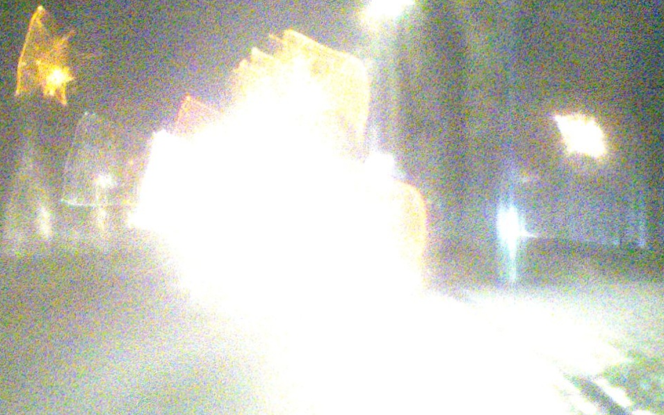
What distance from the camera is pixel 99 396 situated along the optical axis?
16.3 metres

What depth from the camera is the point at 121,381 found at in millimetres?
17850

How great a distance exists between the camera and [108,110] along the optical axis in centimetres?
5630

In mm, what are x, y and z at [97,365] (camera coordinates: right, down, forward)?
(-1875, 1258, 19095)

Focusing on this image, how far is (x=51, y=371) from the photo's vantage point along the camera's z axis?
19037mm

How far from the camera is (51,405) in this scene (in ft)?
53.3

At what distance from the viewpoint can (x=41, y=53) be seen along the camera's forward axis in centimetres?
4442

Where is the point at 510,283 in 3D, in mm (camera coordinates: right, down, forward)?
(2650, 1115, 35283)

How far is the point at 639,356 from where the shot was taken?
15.4 meters

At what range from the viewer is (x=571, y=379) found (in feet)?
60.0

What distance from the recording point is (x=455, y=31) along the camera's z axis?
4954 centimetres

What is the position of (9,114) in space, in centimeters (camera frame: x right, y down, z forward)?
(-602, -172, 4447)
